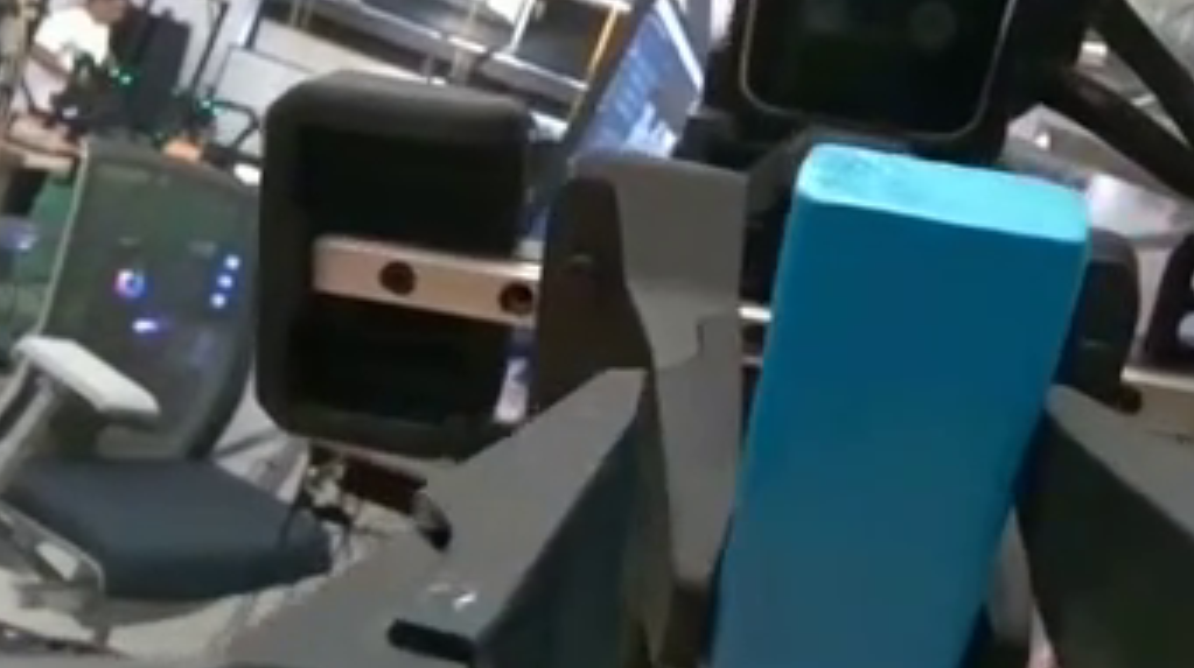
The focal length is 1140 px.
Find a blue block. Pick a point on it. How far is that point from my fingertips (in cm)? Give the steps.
Where the fingertips would meet: pixel (849, 437), depth ~ 11.0 cm
Blue block: pixel (933, 250), depth ~ 9.5 cm
Ahead = object depth - fingertip depth = 9.5 - 11.0 = -1.5 cm
Right of the fingertips ~ 0.6 cm
Down from the fingertips ~ -1.8 cm
Distance = sqrt(ahead**2 + right**2 + down**2) = sqrt((-1.5)**2 + 0.6**2 + (-1.8)**2) = 2.4 cm
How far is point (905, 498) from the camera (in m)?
0.10
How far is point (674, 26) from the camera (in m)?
1.19
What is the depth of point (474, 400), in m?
0.20
